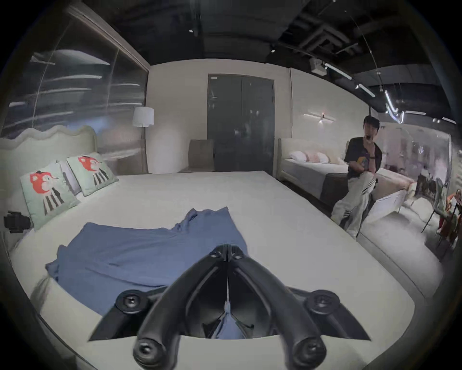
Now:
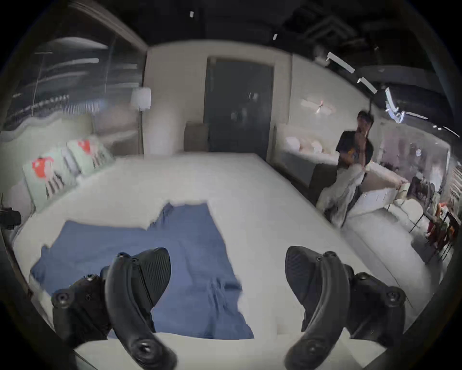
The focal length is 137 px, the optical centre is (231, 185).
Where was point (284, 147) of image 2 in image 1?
[290, 160]
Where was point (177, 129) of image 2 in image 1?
[181, 147]
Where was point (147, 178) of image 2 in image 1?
[151, 200]
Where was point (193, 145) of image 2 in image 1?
[198, 161]
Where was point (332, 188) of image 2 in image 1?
[346, 199]
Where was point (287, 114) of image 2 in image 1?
[291, 127]
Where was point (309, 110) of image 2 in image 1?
[311, 122]
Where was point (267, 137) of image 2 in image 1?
[272, 152]
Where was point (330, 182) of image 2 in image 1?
[343, 193]
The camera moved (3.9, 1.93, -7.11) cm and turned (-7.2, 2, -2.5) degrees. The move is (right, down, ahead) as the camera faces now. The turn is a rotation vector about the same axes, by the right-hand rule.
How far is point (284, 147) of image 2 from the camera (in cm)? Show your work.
In image 1: (290, 160)
Lens distortion: too large to triangulate
Depth ≈ 250.2 cm
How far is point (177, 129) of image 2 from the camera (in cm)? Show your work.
In image 1: (181, 147)
Lens distortion: too large to triangulate
Depth ≈ 251.9 cm
